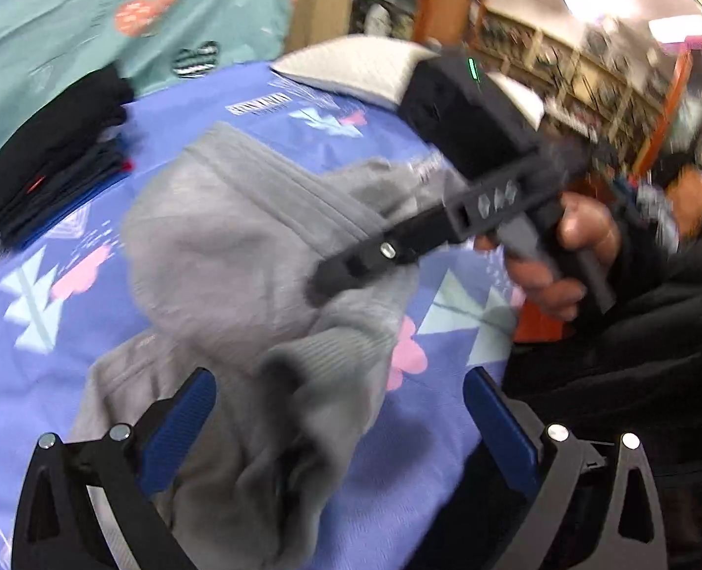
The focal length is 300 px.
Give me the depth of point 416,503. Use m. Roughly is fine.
0.14 meters
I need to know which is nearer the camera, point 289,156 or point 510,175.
Point 510,175
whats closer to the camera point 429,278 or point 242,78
Point 429,278
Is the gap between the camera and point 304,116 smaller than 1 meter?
Yes
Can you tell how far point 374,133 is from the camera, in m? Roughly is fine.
0.51 meters
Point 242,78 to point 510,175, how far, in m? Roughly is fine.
0.70 meters
